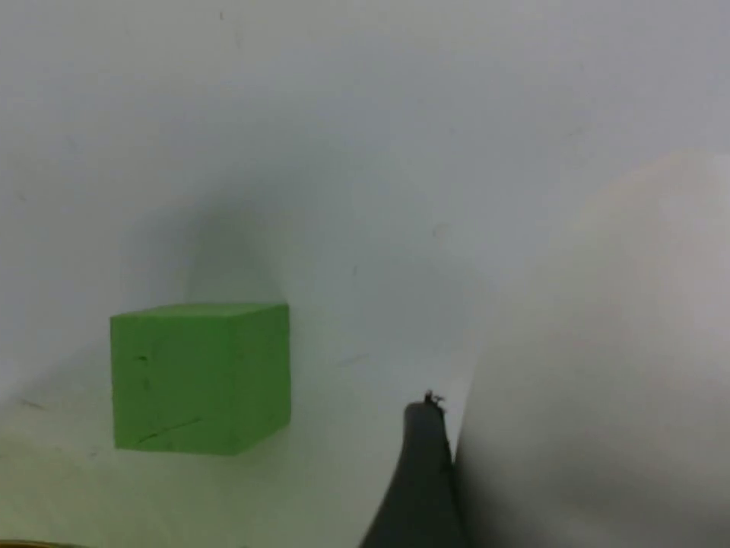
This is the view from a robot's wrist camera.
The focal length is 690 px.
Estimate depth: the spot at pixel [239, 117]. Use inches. 7.5 inches
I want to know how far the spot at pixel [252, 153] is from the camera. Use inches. 7.5 inches
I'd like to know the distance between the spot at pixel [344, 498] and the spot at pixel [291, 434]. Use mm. 23 millimeters
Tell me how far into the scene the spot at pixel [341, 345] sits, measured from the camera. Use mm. 186 millimeters
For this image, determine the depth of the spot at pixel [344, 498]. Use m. 0.189 meters
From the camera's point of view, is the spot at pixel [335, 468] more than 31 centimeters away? no
